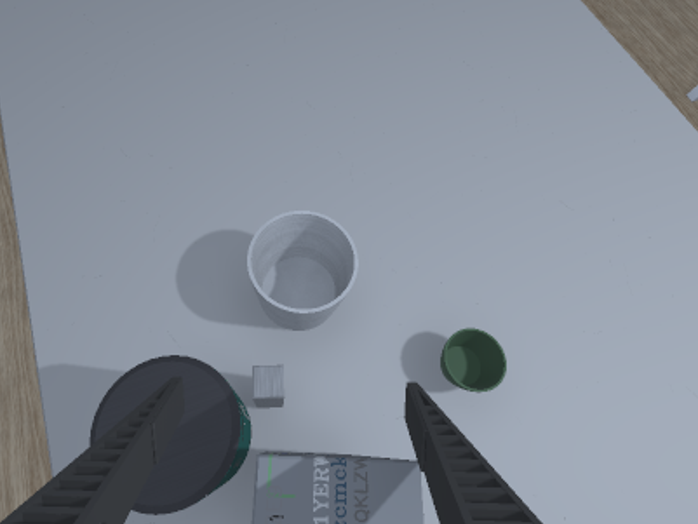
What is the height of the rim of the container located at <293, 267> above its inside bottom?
approx. 0.067 m
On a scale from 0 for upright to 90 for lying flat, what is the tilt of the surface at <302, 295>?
approx. 90°
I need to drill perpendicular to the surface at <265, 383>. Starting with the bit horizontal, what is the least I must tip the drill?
approx. 90°
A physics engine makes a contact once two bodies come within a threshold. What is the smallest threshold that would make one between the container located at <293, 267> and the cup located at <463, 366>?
approx. 0.082 m
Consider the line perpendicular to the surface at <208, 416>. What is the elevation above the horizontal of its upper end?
approx. 90°
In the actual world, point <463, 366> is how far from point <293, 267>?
approx. 0.157 m
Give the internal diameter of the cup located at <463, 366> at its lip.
approx. 0.042 m
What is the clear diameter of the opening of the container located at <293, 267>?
approx. 0.071 m
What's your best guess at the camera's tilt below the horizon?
approx. 66°
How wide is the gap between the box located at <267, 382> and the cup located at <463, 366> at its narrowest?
approx. 0.117 m
